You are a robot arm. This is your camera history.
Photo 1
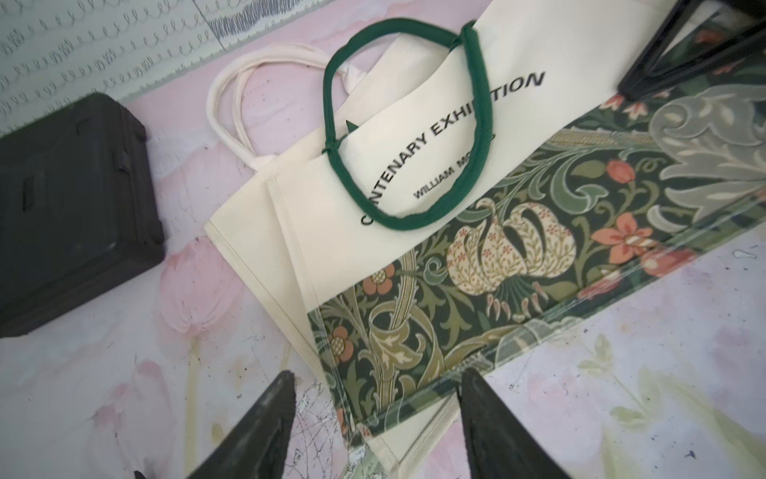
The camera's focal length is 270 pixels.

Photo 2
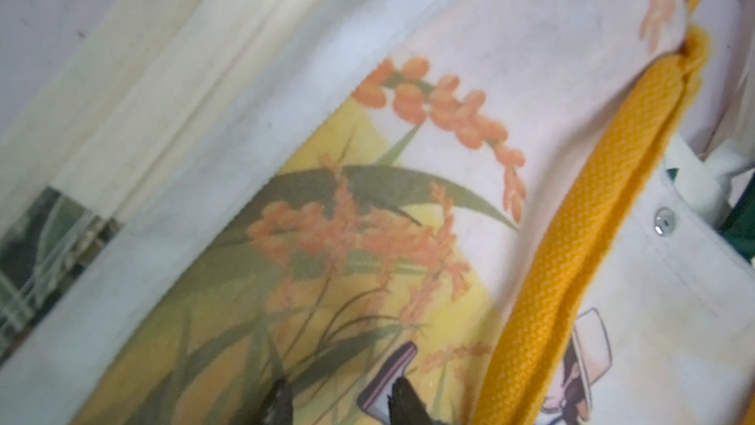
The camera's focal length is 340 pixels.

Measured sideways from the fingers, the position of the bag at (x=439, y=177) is 3.0 cm to the right.
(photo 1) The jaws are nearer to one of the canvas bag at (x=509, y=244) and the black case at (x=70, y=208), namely the canvas bag.
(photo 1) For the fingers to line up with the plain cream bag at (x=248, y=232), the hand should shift 15.5 cm to the left.
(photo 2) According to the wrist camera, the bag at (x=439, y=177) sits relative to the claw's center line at 5.0 cm up.
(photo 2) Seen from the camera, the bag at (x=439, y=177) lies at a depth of 10.2 cm.
